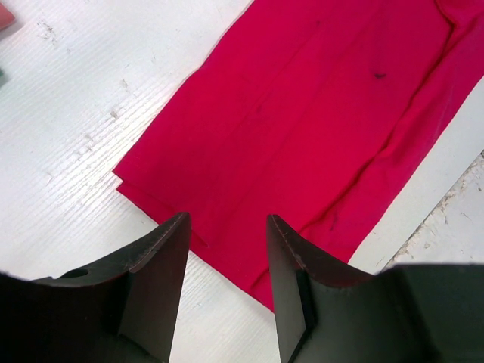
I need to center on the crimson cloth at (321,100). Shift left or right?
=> right
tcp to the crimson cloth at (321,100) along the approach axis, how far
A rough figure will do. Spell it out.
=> nineteen centimetres
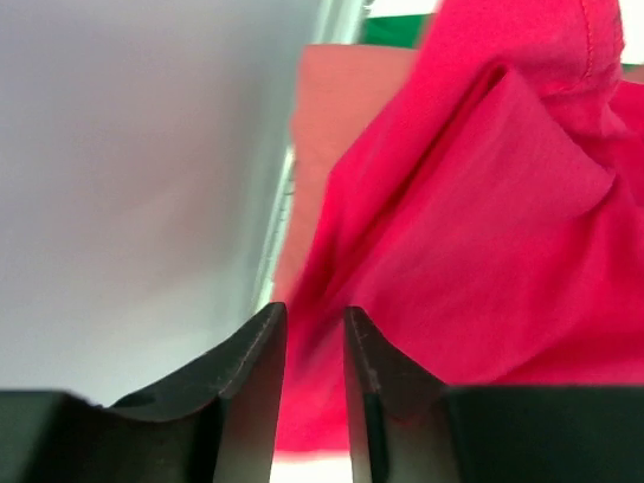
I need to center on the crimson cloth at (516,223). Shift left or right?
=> right
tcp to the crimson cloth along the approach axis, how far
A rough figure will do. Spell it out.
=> five centimetres
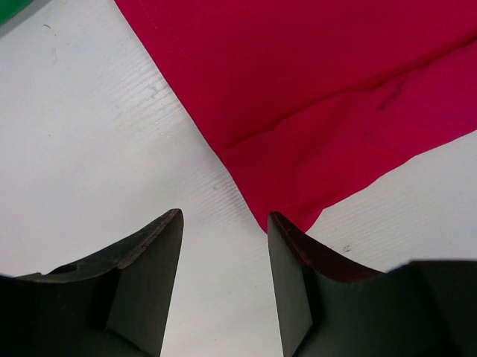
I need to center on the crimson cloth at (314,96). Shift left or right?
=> right
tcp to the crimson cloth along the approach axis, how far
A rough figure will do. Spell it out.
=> eight centimetres
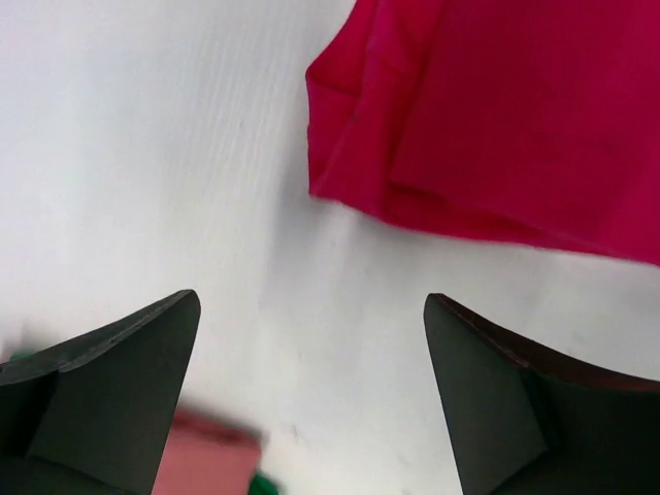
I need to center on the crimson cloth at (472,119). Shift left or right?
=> right
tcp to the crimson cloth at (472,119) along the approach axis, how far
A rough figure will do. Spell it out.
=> five centimetres
